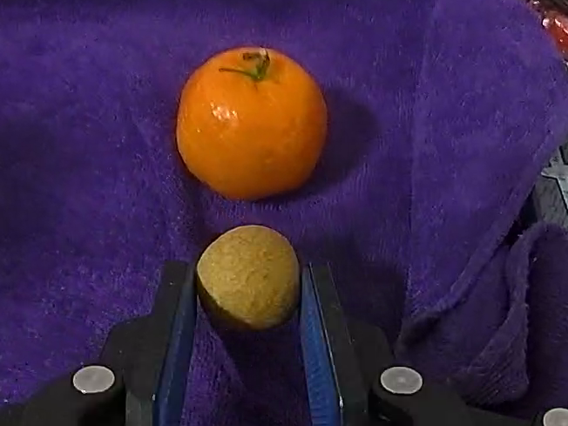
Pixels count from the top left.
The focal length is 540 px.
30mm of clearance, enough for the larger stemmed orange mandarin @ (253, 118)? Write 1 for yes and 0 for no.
0
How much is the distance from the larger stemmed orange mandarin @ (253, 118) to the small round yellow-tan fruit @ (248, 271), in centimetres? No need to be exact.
Best guess: 4cm.
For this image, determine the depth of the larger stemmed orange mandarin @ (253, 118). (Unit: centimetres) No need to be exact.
That's 14cm.
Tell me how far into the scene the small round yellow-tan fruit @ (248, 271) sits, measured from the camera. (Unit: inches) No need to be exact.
It's 5in away.
